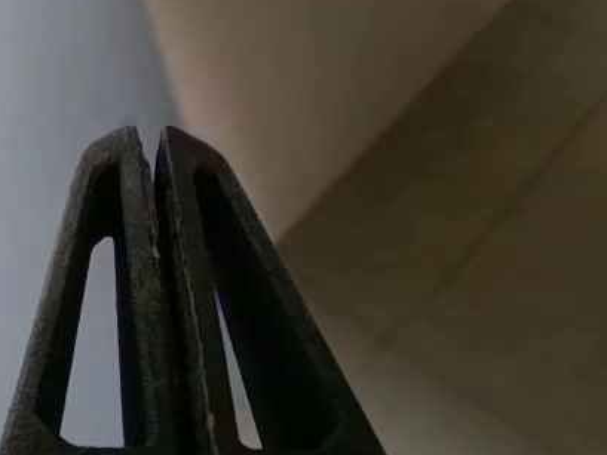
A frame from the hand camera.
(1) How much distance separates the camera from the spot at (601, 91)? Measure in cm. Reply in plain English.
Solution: Measured from the camera, the spot at (601, 91) is 139.5 cm away.
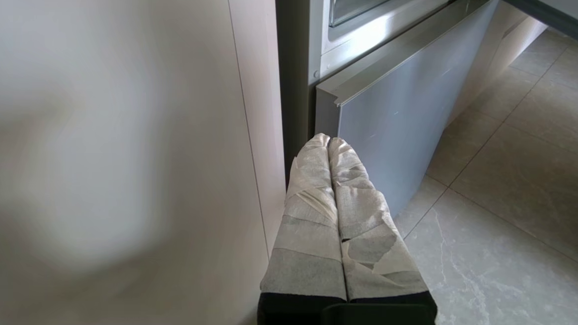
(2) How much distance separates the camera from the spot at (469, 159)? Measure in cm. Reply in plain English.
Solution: Measured from the camera, the spot at (469, 159) is 132.8 cm away.
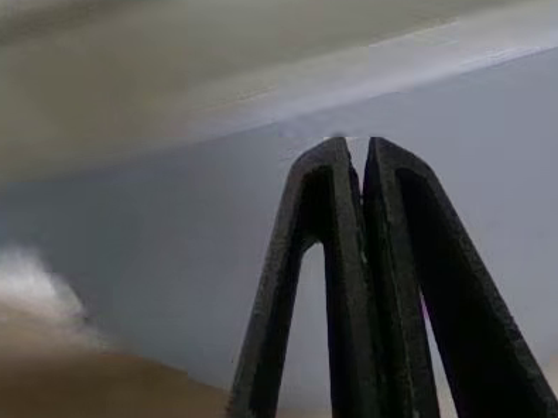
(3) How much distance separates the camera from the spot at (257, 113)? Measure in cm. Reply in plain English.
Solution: Measured from the camera, the spot at (257, 113) is 33.3 cm away.
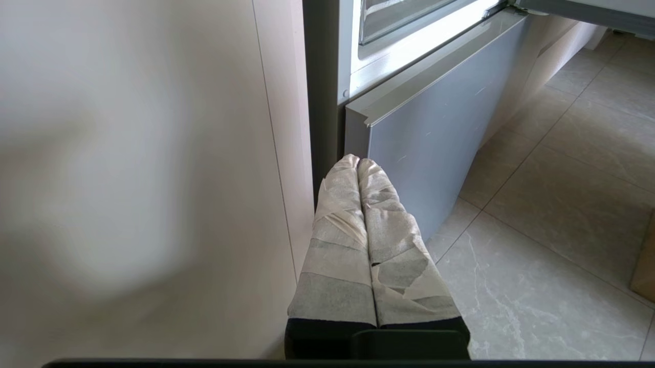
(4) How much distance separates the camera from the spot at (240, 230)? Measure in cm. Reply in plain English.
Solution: Measured from the camera, the spot at (240, 230) is 44.4 cm away.
